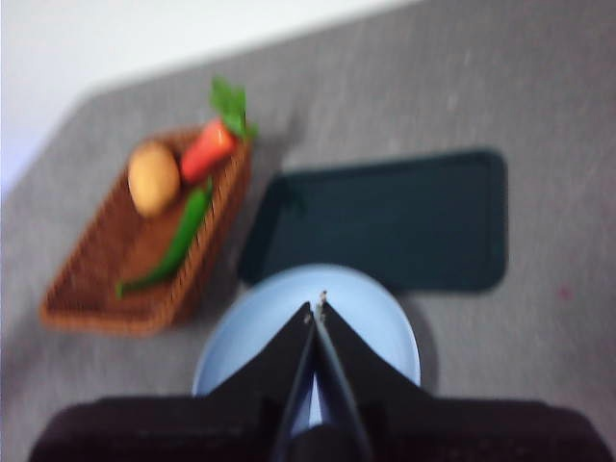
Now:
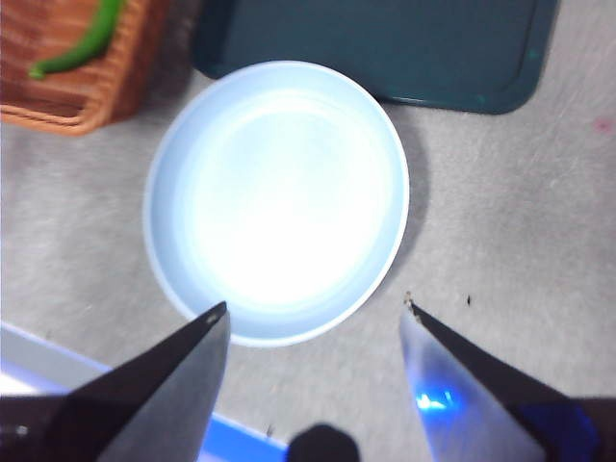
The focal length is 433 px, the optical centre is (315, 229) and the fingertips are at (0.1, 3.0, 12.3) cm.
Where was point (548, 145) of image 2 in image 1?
[525, 311]
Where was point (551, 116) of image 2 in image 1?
[522, 291]
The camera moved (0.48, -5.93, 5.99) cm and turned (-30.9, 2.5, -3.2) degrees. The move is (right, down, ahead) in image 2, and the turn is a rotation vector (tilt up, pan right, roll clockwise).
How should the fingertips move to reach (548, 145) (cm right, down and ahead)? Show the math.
In image 1: (525, 311)
Lens distortion: small
Corrected for the turn = (525, 311) rotated by (30.9, -2.5, 3.2) degrees = (511, 83)
Disparity in y = 83 - 145 = -62 px
Pixels from centre = 83 - 229 = -146 px
Depth = (focal length · move down - pixels from centre · move ahead) / disparity = (433 · (-5.93) - (-146) · 5.99) / (-62) = (-2567.69 - (-874.54)) / (-62) = -1693.15 / (-62) = 27.3 cm
Right of the camera = (x - centre x) · depth / focal length = (548 - 315) · 27.3 / 433 = 14.7 cm
Down from the camera = (y - centre y) · depth / focal length = (145 - 229) · 27.3 / 433 = -5.3 cm
Offset = (right, down, depth) - fingertips = (14.7, -5.3, 27.3) - (0.1, 3.0, 12.3) = (14.6, -8.3, 15.0) cm
If I closed now, would that point be between the fingertips? no
